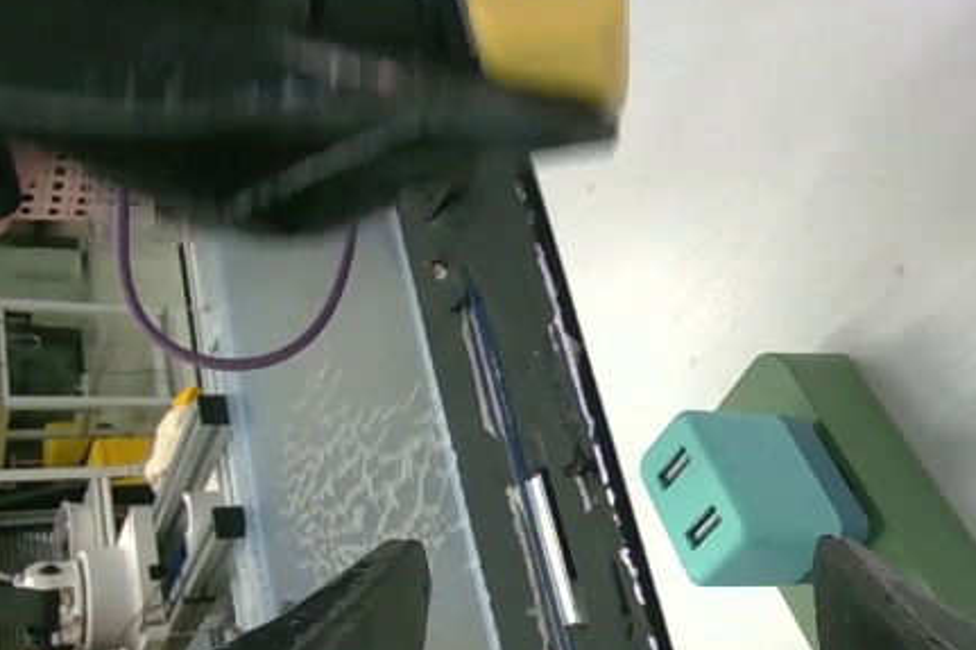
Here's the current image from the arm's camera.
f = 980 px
Nudging the green plastic power strip sideways with fingers on its left side in the camera's view: toward the gripper or away from the gripper? Away from the gripper
If a hook dragged the plug horizontally until it reached the nearer side edge of the picture, would it move right or left? Right
